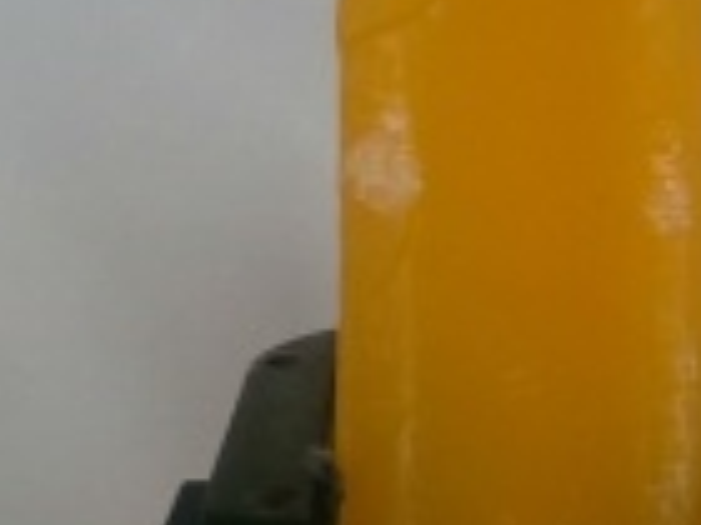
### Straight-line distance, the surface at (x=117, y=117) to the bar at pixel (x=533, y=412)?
~16 cm

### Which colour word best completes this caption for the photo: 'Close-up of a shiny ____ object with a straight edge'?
Orange

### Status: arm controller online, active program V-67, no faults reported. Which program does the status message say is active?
V-67

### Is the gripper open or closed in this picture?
Can't tell from this view

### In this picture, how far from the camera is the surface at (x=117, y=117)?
~22 cm

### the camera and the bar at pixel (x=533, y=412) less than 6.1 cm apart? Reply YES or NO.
NO

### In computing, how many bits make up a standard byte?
Eight bits

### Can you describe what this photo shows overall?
A glossy yellow-orange object with a straight left edge fills the right side of the view. A dark grey or black part pokes out beside it at the bottom, and the rest is a plain pale grey background. The picture is blurry.

